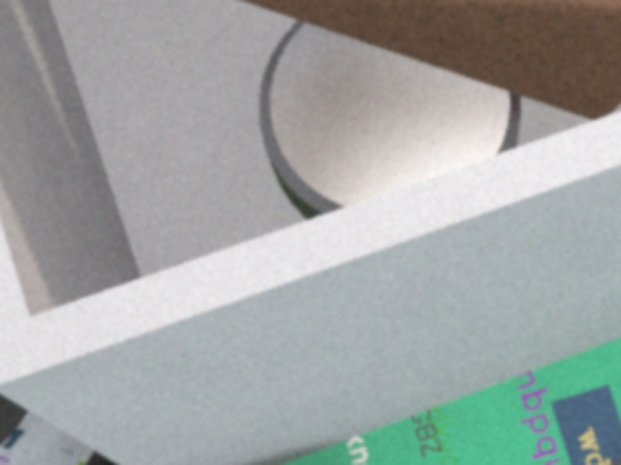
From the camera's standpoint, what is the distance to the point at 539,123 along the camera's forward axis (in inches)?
20.70

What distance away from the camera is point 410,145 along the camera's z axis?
490mm

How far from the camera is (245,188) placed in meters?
0.528

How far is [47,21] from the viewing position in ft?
1.708

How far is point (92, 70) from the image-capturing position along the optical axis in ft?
1.782
